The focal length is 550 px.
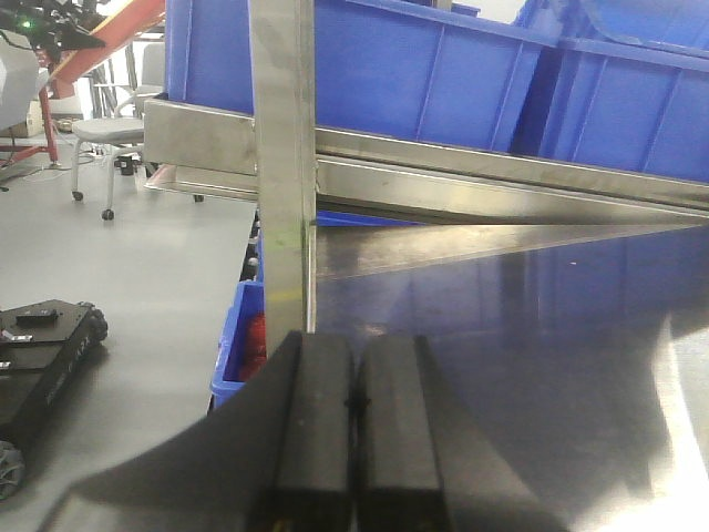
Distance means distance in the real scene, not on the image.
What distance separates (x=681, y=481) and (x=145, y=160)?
581 mm

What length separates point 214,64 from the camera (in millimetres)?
650

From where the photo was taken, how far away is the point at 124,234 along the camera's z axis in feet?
8.261

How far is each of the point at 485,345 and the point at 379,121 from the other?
37.1cm

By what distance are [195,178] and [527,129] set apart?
0.451 m

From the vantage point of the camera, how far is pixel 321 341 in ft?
0.357

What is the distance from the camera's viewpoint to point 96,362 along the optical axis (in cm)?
161.3

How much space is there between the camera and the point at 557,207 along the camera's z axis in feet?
2.152

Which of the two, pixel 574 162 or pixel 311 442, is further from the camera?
pixel 574 162

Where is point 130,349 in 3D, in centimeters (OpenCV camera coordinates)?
(-64.3, 33.1, 168.6)

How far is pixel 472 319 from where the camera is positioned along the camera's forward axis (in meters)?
0.425

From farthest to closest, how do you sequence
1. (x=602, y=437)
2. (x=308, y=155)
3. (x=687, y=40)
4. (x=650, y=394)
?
(x=687, y=40)
(x=308, y=155)
(x=650, y=394)
(x=602, y=437)

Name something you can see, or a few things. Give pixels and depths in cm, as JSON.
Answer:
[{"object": "steel tabletop", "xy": [533, 365], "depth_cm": 37.4}]

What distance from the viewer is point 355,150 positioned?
0.646 metres

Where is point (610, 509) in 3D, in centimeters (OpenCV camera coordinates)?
(13.0, 12.9, 26.5)

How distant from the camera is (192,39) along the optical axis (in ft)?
2.095

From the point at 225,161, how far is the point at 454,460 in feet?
1.955

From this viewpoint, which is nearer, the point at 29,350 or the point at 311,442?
the point at 311,442
